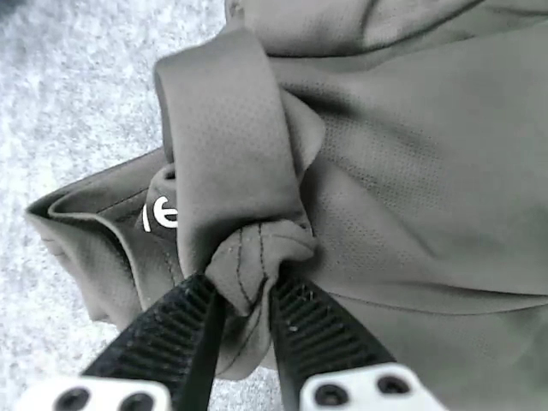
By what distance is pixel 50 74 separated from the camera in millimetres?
139

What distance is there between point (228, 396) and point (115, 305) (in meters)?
0.066

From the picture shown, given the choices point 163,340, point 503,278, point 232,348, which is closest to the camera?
point 163,340

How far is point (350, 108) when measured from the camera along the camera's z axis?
0.134m

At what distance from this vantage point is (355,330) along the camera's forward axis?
0.093 meters

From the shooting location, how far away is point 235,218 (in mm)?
115

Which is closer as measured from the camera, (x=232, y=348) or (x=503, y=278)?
(x=232, y=348)

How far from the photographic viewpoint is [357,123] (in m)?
0.137

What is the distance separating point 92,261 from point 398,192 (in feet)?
0.359

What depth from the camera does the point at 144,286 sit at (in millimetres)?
130

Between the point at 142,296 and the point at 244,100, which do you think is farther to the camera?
the point at 142,296

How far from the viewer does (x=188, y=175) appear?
0.107 metres

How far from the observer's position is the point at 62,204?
13.1 centimetres

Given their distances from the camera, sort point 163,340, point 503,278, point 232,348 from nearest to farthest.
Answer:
point 163,340, point 232,348, point 503,278

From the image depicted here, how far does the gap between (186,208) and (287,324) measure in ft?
0.138

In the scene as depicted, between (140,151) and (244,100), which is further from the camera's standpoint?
(140,151)

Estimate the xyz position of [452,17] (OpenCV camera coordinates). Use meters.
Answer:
(0.065, -0.063, 0.134)

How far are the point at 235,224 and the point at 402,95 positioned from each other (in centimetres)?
7.3

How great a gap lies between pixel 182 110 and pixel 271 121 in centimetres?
2.4

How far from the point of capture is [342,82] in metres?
0.132

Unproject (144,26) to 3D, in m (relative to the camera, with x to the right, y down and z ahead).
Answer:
(-0.042, -0.061, 0.137)

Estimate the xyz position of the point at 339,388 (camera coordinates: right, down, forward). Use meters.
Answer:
(0.014, 0.035, 0.074)
